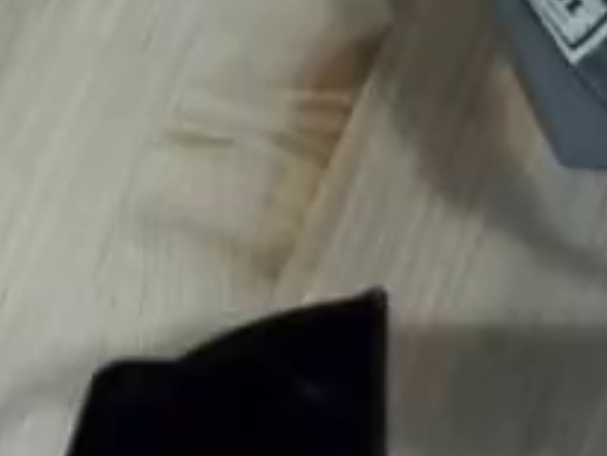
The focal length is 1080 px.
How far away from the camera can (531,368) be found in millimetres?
281

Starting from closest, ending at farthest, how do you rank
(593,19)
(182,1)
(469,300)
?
1. (593,19)
2. (469,300)
3. (182,1)

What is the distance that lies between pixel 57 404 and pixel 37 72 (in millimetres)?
91

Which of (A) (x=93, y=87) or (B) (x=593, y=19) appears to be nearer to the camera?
(B) (x=593, y=19)

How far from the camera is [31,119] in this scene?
30.4 centimetres

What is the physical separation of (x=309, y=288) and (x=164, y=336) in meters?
0.04

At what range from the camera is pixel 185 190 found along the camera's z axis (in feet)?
0.97

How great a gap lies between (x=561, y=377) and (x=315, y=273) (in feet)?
0.23

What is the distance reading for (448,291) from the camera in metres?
0.29

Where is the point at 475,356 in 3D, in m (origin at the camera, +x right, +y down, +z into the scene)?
(0.046, 0.034, 0.283)

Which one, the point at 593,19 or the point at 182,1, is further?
the point at 182,1

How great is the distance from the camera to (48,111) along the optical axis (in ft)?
1.00

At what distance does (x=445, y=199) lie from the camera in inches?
11.45

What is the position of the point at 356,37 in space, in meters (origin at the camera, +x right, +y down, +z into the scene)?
(0.015, -0.053, 0.301)

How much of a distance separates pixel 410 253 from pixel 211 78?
0.07 metres

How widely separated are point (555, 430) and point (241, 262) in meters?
0.10

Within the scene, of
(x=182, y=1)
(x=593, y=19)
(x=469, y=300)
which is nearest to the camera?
(x=593, y=19)

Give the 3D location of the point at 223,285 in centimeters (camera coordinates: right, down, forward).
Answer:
(-2.1, 1.5, 29.1)

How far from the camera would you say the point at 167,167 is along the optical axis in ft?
0.98

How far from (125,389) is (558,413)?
155 millimetres

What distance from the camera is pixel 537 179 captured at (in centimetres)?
29.0

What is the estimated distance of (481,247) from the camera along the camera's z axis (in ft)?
0.94
